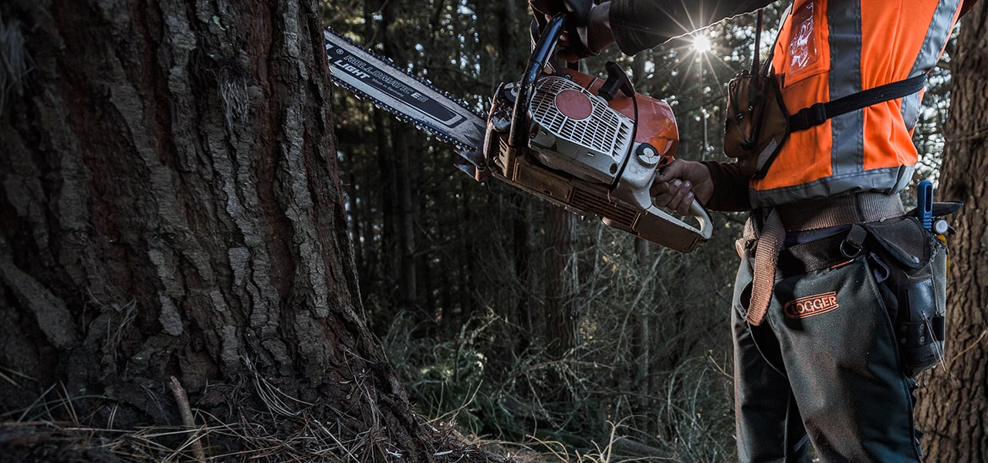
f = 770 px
[INFO] the black shoulder strap at [854, 103] width across (cm): 3
[INFO] the tool belt at [857, 243] ↔ the black shoulder strap at [854, 103] distance (cm): 29
[INFO] the tool belt at [857, 243] width, estimated (cm): 45
